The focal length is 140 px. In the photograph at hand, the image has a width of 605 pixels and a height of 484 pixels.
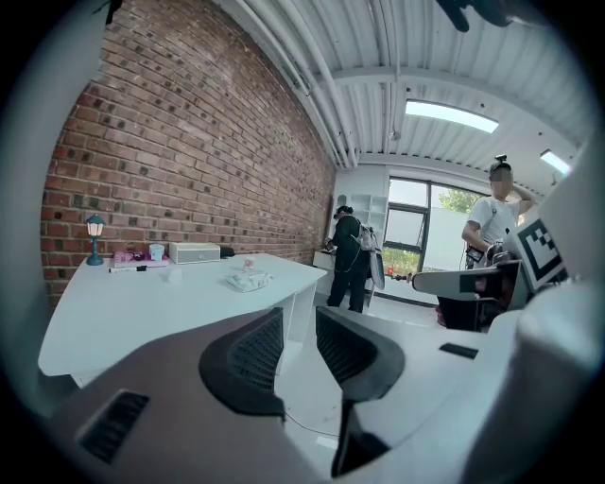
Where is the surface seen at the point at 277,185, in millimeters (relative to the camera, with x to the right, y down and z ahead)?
(-226, -520, 1302)

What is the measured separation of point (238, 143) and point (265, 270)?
0.871 meters

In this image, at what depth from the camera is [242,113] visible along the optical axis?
768mm

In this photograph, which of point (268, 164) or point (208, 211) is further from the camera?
point (268, 164)

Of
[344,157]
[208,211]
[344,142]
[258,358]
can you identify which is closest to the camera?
[258,358]

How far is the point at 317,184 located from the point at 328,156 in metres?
0.763

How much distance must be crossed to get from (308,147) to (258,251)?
1472mm

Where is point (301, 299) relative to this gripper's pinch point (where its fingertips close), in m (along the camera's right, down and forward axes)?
(-0.008, 0.380, 0.887)

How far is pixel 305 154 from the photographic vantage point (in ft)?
5.428

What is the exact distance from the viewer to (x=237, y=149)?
834mm

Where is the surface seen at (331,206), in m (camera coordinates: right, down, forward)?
(0.646, -0.720, 2.969)

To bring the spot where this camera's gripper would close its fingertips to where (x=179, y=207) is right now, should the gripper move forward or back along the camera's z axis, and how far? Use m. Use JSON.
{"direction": "forward", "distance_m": 0.492}

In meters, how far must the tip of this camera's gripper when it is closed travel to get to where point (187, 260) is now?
0.716

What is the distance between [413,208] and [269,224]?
3007mm

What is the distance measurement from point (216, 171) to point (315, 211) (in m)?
1.662

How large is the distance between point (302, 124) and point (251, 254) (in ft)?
5.320

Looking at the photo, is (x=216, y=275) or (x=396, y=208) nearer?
(x=216, y=275)

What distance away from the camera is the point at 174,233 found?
1.975 feet

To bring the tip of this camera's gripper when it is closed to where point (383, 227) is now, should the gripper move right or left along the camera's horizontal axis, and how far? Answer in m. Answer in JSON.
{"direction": "right", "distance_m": 1.422}

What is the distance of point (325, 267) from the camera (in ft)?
7.091

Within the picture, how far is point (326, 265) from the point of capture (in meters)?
2.156

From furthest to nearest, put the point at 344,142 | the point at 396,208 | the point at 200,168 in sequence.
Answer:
the point at 396,208 → the point at 344,142 → the point at 200,168

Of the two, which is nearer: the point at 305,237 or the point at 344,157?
the point at 305,237

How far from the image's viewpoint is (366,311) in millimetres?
2016

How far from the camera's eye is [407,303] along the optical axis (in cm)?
243.8

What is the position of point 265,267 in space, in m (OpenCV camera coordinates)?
(-0.209, 0.163, 0.807)

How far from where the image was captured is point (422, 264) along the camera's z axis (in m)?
2.419
